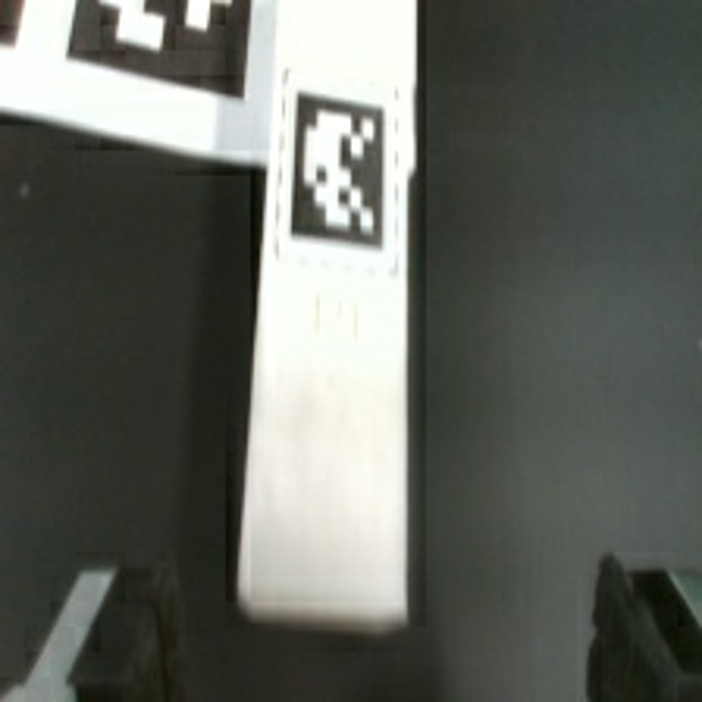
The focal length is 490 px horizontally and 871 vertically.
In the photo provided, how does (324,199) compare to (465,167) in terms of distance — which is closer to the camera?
(324,199)

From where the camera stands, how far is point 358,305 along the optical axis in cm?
10.0

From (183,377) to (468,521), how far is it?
75 mm

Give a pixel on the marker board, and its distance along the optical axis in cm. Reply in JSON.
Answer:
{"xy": [111, 101], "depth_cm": 13.6}

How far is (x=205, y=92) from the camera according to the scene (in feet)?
0.460

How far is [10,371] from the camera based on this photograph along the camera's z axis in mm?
120

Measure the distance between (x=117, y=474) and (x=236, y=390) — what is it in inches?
1.16

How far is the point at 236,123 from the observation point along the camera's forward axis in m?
0.140

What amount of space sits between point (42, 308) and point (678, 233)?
180 millimetres

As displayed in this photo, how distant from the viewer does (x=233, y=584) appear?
0.117m

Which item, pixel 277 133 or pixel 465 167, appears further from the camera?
pixel 465 167

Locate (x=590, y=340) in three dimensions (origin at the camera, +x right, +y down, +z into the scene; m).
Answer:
(0.067, -0.001, 0.141)

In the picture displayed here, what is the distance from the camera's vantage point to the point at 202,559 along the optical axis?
117 mm

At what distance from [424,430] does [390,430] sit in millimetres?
36

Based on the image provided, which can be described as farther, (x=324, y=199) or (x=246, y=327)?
(x=246, y=327)

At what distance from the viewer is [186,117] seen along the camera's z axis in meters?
0.138

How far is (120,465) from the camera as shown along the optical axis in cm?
11.9

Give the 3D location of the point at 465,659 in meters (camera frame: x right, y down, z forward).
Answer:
(0.027, 0.043, 0.121)
